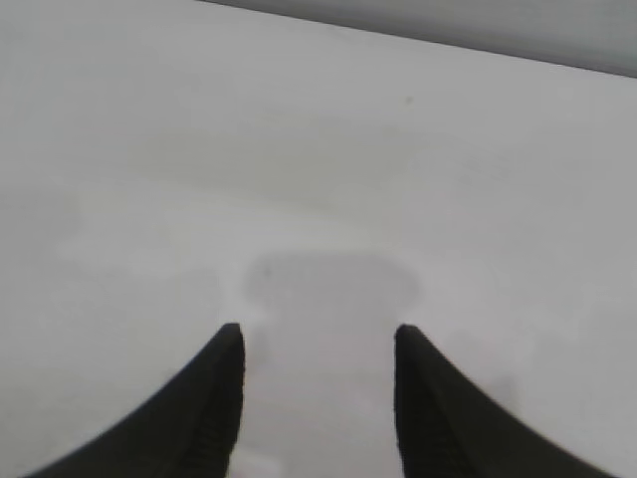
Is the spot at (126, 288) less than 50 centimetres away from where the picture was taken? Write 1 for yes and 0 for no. 1
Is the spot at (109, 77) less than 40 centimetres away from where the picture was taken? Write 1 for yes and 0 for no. 1
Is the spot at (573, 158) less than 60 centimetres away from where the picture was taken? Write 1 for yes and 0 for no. 1
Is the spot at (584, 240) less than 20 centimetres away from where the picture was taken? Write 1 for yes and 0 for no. 0
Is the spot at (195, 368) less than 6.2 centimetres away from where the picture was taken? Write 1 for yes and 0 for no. 0
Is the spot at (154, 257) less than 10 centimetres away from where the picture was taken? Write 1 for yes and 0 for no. 0
